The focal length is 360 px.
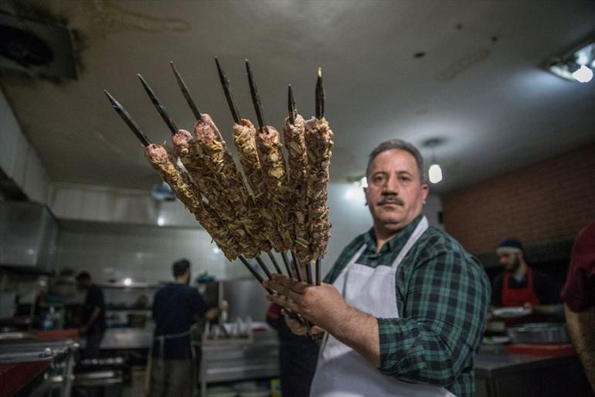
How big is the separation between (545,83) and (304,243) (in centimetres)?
307

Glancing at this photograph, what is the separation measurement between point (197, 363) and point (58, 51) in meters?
3.17

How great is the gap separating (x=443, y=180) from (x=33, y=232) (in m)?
5.29

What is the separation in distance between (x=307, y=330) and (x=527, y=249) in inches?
157

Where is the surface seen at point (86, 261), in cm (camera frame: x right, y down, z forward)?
(-361, 108, 612)

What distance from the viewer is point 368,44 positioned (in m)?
2.55

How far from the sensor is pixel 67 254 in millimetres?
6016

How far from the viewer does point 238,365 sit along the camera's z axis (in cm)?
310

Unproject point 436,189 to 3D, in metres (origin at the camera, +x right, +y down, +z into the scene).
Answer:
(2.16, -0.13, 5.58)

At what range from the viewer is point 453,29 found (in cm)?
240

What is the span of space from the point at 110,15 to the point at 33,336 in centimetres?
251

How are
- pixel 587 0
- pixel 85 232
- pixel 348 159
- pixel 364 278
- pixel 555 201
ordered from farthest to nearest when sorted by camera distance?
pixel 85 232 → pixel 348 159 → pixel 555 201 → pixel 587 0 → pixel 364 278

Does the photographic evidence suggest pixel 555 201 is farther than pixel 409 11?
Yes

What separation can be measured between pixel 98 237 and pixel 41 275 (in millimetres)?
1158

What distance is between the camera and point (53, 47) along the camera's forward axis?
98.2 inches

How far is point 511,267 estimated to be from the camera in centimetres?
354

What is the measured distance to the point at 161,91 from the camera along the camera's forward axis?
9.95 feet

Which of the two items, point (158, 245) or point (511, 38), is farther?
point (158, 245)

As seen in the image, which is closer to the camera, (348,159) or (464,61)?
(464,61)

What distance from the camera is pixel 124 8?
2197 millimetres

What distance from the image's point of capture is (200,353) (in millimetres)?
3594

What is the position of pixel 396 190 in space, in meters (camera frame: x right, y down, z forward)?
(0.36, -0.03, 1.33)

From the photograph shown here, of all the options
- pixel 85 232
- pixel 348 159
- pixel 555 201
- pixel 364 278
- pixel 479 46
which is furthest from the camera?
pixel 85 232
